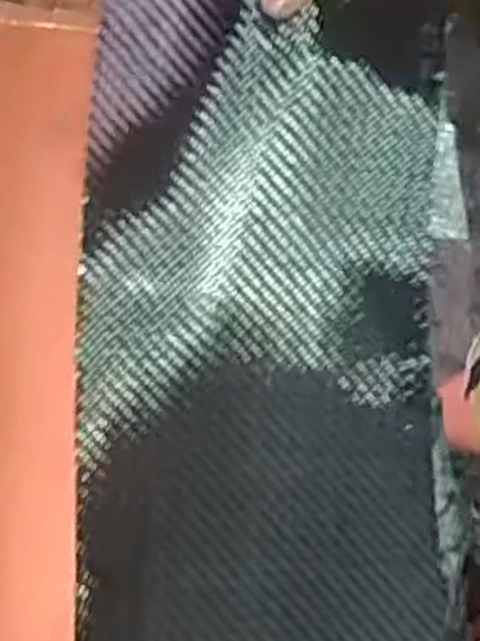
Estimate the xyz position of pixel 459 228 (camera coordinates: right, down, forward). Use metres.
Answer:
(0.118, -0.051, 0.529)

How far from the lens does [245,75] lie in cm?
44.5

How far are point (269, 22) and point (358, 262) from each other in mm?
137

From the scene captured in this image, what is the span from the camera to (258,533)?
0.527 m

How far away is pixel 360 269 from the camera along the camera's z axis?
19.82 inches

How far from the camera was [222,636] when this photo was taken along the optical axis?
1.711ft

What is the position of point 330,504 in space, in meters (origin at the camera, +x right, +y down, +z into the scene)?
(0.047, 0.096, 0.536)

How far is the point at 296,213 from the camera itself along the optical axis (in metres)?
0.483

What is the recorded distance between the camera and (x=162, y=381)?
465 mm

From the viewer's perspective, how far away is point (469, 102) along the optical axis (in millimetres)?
1395

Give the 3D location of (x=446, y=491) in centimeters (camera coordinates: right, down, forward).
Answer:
(10.9, 8.9, 54.5)

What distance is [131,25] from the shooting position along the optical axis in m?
0.454

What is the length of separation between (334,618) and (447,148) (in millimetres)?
260

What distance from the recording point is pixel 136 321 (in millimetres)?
462

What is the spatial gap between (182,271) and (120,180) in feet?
0.180

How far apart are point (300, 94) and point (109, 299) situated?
5.35 inches
